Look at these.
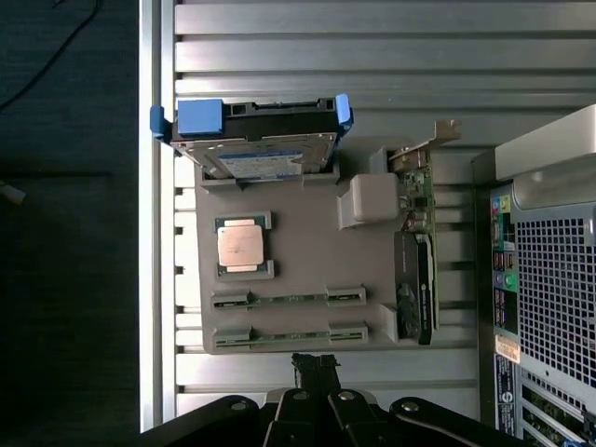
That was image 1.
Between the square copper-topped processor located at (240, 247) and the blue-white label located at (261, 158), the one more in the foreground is the blue-white label.
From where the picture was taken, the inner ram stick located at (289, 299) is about 0.356m away.
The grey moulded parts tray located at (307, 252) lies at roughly 0.362m from the camera.
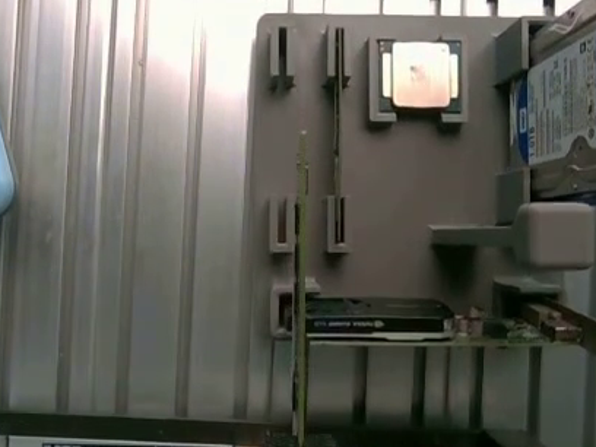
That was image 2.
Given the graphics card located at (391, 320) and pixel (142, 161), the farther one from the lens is pixel (142, 161).
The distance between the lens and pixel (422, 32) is 0.390m.
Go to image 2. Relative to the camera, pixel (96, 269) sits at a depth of 0.377m.
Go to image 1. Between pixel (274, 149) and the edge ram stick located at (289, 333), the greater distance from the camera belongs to the edge ram stick located at (289, 333).
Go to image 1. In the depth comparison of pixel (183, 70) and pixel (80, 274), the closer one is pixel (183, 70).
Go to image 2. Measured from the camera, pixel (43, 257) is 0.375m away.
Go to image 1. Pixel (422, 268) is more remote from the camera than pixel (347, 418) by 0.196m.
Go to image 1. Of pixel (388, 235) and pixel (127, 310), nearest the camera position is pixel (388, 235).
